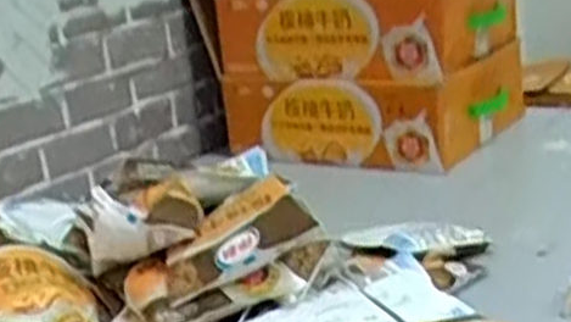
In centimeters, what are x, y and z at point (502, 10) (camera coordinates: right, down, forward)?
(26.7, -18.6, 117.3)

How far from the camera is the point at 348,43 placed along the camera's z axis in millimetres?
1102

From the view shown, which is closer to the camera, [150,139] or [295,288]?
[295,288]

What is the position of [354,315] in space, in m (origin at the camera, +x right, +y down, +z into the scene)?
(0.039, 0.088, 0.541)

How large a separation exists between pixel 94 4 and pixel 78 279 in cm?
51.6

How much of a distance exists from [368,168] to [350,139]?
0.041 m

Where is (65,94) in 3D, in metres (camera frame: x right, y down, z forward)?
(-0.240, -0.072, 1.060)

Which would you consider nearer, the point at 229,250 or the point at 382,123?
the point at 229,250

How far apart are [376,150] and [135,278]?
548 millimetres

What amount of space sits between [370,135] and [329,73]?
0.088 meters

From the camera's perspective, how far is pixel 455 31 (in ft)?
3.533

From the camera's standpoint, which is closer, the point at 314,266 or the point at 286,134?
the point at 314,266

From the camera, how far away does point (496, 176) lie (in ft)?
4.020

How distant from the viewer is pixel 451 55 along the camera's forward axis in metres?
1.110

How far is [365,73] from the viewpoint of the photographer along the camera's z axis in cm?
110.3

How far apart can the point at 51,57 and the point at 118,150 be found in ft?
0.463

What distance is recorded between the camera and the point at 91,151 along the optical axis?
1097 millimetres

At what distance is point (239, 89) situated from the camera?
1.204 metres

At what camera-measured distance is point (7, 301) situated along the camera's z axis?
0.599 metres

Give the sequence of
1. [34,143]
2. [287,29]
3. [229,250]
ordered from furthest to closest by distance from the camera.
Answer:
[287,29] → [34,143] → [229,250]

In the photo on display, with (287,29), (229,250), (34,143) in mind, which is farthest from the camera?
(287,29)

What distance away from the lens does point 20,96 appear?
1009mm

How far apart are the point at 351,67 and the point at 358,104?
4.4cm
